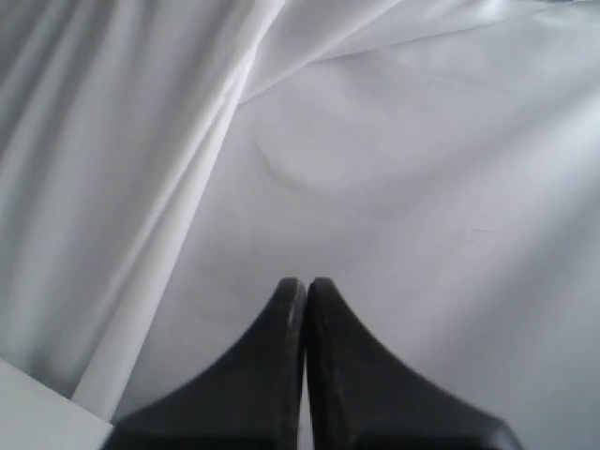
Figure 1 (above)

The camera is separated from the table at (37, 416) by seventy-five centimetres.
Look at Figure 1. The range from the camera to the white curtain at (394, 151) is seventy-eight centimetres.
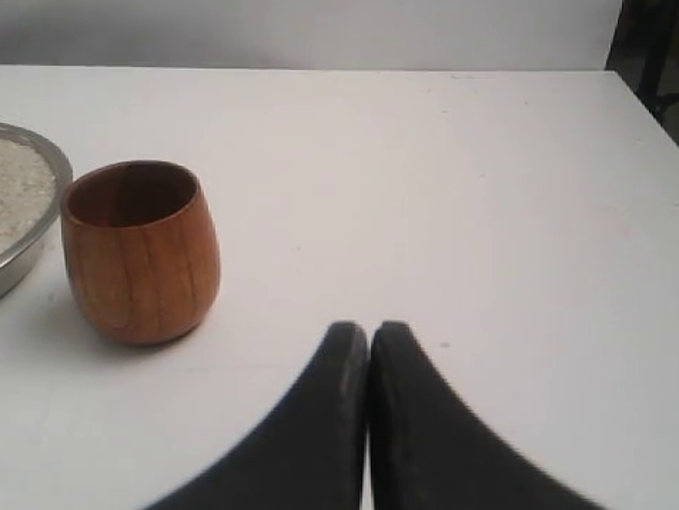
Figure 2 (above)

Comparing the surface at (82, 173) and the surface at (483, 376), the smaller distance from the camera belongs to the surface at (483, 376).
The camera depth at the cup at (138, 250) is thirty-three centimetres.
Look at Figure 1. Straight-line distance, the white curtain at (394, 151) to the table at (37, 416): seventy-three centimetres.
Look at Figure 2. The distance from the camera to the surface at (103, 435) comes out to thirty-three centimetres.
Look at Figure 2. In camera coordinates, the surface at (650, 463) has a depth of thirty-two centimetres.
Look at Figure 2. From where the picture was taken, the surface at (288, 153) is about fifty-five centimetres away.
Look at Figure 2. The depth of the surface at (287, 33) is sixty-nine centimetres.
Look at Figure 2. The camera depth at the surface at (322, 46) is sixty-nine centimetres.
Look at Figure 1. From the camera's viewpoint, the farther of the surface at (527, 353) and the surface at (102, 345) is the surface at (102, 345).
